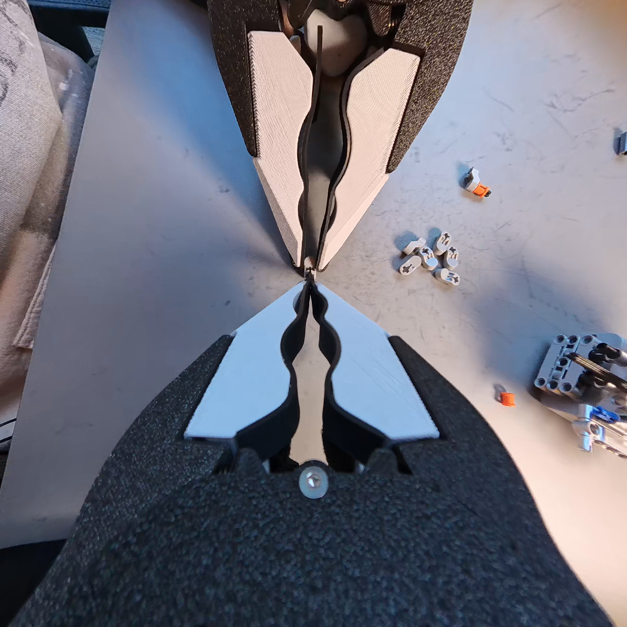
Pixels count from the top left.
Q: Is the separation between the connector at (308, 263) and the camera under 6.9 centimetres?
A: No.
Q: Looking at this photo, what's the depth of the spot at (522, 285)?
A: About 18.5 centimetres.
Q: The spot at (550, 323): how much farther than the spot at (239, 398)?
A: About 11.1 centimetres.
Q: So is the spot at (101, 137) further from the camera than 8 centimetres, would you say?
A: Yes.
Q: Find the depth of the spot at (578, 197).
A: About 19.4 centimetres.
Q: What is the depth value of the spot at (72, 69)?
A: About 18.5 centimetres.
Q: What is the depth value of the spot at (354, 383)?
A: About 7.8 centimetres.
